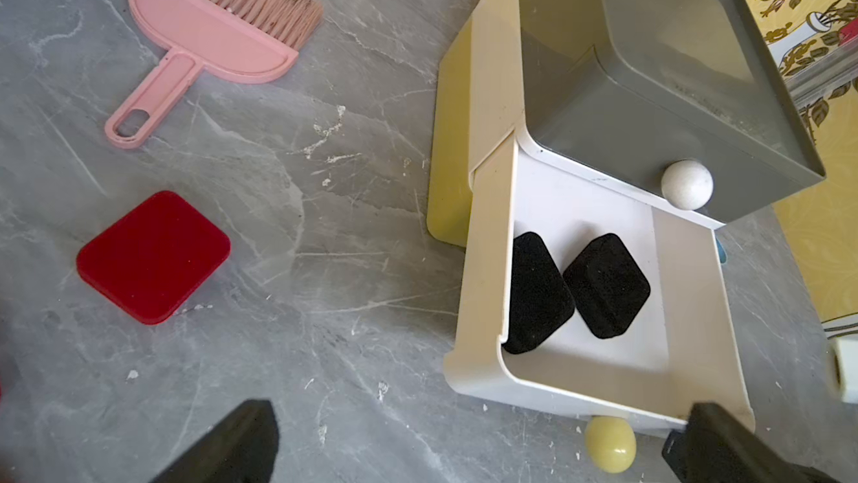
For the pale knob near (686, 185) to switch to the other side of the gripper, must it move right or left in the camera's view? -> left
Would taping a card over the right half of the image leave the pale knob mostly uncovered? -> no
